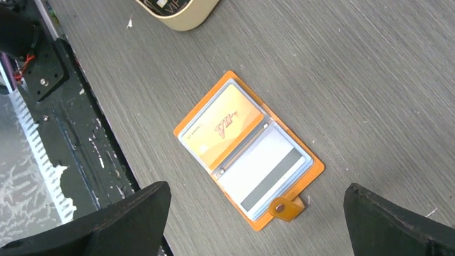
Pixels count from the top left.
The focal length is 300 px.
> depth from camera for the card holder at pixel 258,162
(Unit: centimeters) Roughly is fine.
about 33 cm
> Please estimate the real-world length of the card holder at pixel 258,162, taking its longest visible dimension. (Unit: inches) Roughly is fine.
about 6 in
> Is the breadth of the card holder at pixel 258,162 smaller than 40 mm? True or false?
false
